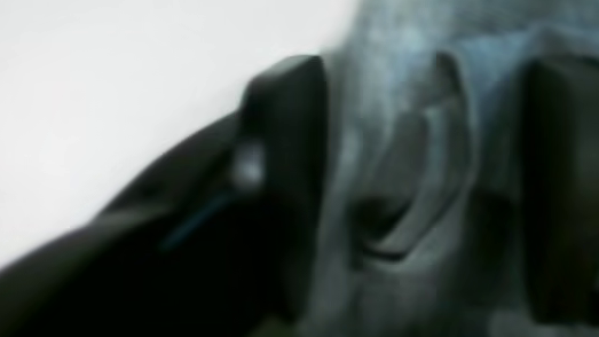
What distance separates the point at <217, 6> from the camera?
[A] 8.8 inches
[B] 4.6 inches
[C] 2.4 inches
B
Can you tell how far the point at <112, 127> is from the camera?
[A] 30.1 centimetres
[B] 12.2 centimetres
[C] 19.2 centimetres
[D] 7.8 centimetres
B
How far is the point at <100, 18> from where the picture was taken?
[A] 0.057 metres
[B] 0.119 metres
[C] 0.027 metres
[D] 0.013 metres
B
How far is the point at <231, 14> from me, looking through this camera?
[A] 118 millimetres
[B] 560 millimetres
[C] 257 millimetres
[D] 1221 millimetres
A
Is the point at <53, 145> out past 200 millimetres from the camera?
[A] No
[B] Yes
A
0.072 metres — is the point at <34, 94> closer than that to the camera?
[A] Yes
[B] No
B
